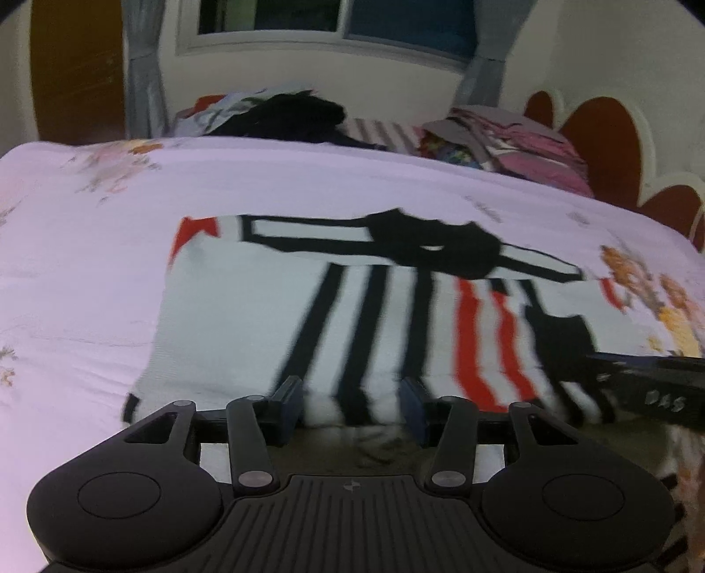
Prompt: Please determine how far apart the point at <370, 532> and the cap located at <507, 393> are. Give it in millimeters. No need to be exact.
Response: can't see any cap

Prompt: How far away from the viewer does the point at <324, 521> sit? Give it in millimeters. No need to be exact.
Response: 49

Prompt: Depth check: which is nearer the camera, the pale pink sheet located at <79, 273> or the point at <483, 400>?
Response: point at <483, 400>

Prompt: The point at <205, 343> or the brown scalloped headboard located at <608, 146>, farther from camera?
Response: brown scalloped headboard located at <608, 146>

